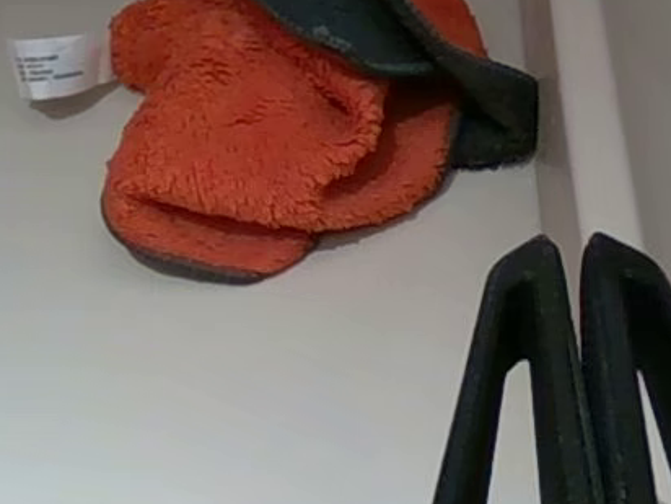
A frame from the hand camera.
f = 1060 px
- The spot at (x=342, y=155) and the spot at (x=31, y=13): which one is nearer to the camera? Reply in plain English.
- When the spot at (x=342, y=155) and the spot at (x=31, y=13) are compared by distance to the camera, the closer is the spot at (x=342, y=155).
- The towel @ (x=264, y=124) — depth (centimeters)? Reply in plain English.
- The towel @ (x=264, y=124) lies at roughly 33.4 cm from the camera.
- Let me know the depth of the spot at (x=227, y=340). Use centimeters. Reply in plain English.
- In camera coordinates, the spot at (x=227, y=340) has a depth of 33.0 cm.
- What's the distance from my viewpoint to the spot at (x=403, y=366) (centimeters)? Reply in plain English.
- The spot at (x=403, y=366) appears at a camera distance of 31.3 cm.
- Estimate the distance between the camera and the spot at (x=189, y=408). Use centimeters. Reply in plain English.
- From where the picture was taken, the spot at (x=189, y=408) is about 31.5 cm away.
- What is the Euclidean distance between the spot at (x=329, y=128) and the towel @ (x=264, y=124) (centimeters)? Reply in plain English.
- The real-world distance between the spot at (x=329, y=128) and the towel @ (x=264, y=124) is approximately 2.0 cm.
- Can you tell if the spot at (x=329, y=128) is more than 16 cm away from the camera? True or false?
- True.
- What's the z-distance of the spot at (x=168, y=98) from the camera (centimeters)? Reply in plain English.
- As far as I can tell, the spot at (x=168, y=98) is 33.8 cm from the camera.
